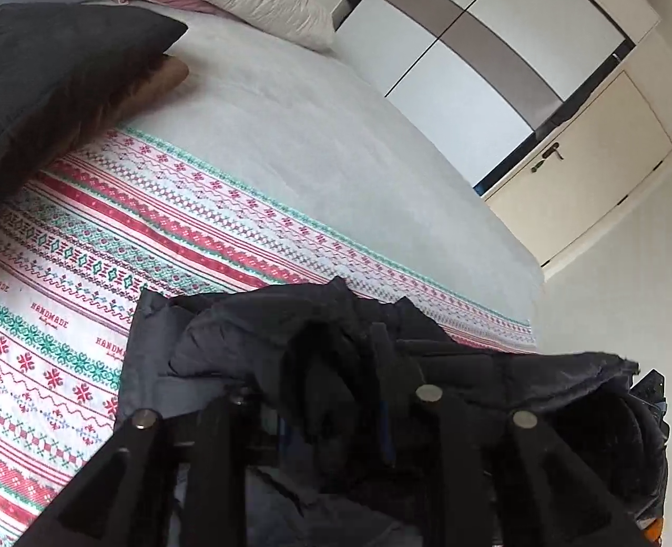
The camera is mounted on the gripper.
### Estimate how far from the lens the surface at 341,168 is. Give it in inches. Digits only.
25.4

### From this vantage point, how far off is the surface at 405,77? Give it in inches. Digits only.
77.9

### what is distance between the surface at 72,354 and the surface at 256,254
Give it in inches. Digits only.
9.6

### Depth estimate for the surface at 256,254, please. Give it in inches. Digits only.
15.3

### Please tell me the depth of the surface at 72,354 as seen from the camera. Give it in inches. Digits only.
7.6

### Where along the depth axis is the surface at 115,84, counting from the camera? Give it in inches. Digits only.
10.6

### What's the distance from my viewpoint to the surface at 301,265? Give it in inches. Digits only.
16.8

